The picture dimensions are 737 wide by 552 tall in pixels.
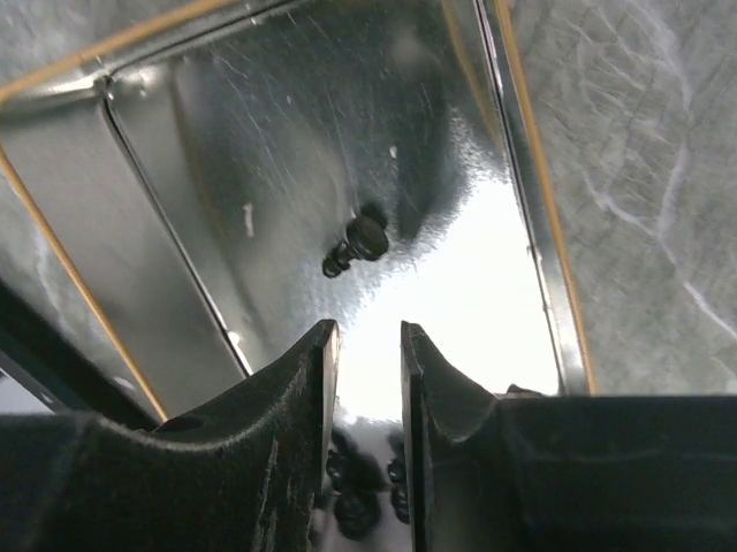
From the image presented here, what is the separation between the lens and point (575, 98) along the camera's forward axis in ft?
0.468

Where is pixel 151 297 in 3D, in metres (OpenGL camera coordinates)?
(-0.081, -0.008, -0.190)

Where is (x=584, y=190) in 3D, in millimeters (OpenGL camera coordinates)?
(68, 27, -155)

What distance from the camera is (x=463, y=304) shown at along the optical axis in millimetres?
175

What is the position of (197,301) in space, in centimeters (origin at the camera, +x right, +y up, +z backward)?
(-6.3, -1.0, -18.9)

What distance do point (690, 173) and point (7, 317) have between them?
0.797 ft

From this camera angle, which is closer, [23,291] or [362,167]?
[362,167]

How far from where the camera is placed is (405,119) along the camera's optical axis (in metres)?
0.149

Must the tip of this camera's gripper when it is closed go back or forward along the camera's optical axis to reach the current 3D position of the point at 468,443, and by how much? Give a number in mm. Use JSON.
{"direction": "back", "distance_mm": 106}

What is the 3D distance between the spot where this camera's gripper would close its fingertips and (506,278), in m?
0.054

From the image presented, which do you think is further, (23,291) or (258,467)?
(23,291)

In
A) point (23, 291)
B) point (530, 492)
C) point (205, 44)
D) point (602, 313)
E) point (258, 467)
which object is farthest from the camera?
point (23, 291)

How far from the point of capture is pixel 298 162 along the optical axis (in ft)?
0.518

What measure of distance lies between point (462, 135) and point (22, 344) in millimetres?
177

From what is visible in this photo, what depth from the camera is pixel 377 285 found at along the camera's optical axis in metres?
0.175

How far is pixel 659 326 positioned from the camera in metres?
0.174

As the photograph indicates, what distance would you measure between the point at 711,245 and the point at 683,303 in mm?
22

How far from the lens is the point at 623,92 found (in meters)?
0.141

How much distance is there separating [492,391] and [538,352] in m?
0.024

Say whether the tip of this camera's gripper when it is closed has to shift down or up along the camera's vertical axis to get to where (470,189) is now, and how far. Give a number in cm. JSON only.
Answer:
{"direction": "up", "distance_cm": 4.5}

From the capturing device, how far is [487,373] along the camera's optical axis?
0.188 meters

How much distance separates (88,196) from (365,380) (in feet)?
0.389

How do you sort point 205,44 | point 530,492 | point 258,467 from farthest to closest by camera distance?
1. point 205,44
2. point 258,467
3. point 530,492

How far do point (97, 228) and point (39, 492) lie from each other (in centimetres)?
16.7

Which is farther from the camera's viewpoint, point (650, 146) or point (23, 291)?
point (23, 291)

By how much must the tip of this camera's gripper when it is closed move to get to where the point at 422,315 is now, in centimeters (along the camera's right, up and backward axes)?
(1.9, 0.4, -3.0)

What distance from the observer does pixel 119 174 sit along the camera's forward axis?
169 mm
